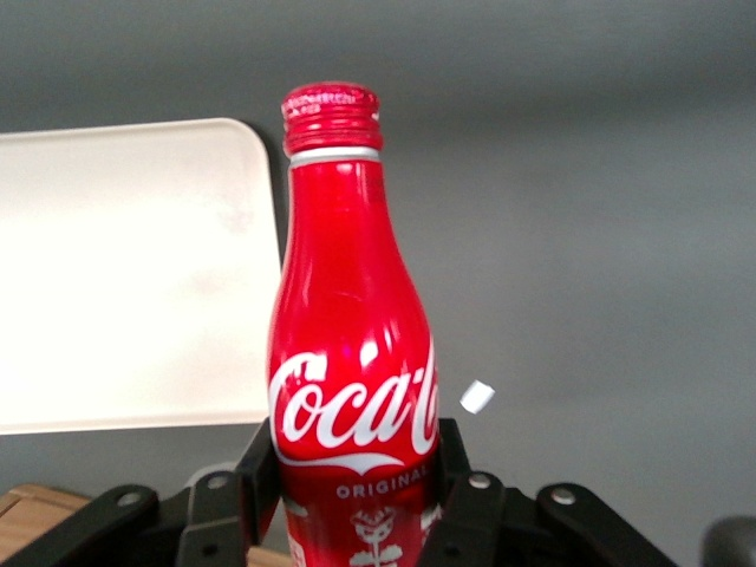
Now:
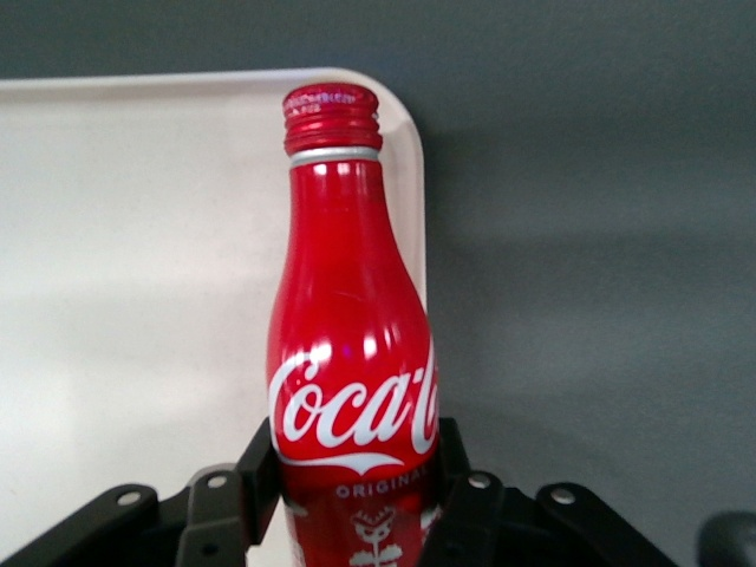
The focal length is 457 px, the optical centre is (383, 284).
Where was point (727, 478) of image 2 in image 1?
[431, 308]
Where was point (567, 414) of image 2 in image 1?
hidden
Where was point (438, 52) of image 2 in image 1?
[273, 102]
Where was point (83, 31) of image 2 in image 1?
[100, 98]
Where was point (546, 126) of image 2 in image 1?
hidden
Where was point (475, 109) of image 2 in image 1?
hidden
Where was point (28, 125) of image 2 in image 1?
[79, 146]
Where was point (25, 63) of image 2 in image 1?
[74, 115]
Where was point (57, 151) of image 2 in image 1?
[94, 159]
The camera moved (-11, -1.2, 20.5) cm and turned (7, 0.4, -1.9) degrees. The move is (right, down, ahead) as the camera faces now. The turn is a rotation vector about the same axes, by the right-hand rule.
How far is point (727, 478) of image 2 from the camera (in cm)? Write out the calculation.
In image 1: (431, 308)
Lens distortion: small
Corrected for the turn = (431, 308) rotated by (-7, -0.4, 1.9) degrees = (427, 366)
Shift in x = 427 - 727 = -300 px
Pixels from centre = 427 - 383 = 44 px
Depth = (focal length * move right - pixels from centre * move ahead) / shift = (457 * (-11) - 44 * 20.5) / (-300) = (-5027 - 902) / (-300) = -5929 / (-300) = 19.8 cm
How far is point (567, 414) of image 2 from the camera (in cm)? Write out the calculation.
In image 1: hidden, so can't triangulate
Estimated depth ~ 19.3 cm
